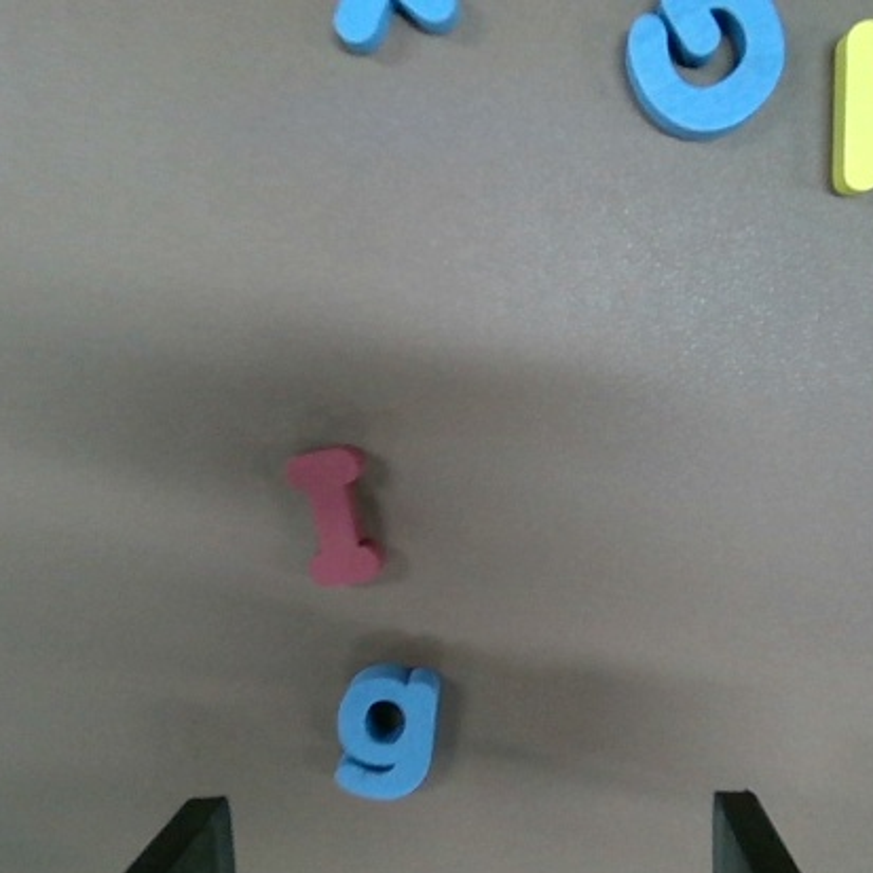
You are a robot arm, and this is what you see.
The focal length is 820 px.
(1) Where does the blue letter seen at (685, 110) sit relative to the end effector, in its frame, along all three axes? A rough figure will do. Don't use digits.
Solution: Right by four centimetres; up by fourteen centimetres; forward by two centimetres
